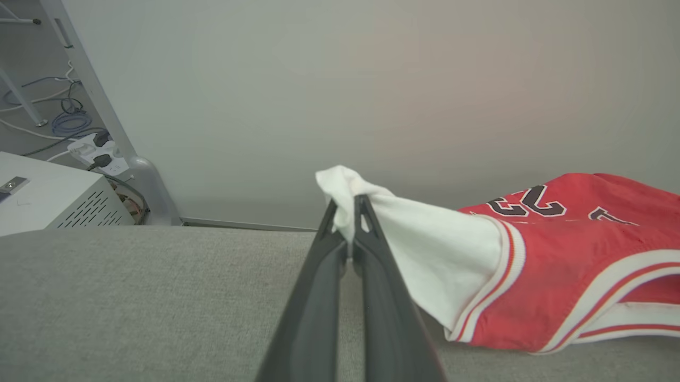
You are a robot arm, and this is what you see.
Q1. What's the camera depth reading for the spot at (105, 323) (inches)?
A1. 6.1 in

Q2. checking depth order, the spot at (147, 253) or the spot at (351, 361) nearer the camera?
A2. The spot at (351, 361)

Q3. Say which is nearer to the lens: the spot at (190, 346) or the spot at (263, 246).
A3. The spot at (190, 346)

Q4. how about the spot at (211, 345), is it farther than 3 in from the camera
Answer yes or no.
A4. Yes

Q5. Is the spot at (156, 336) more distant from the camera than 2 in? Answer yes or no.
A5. Yes

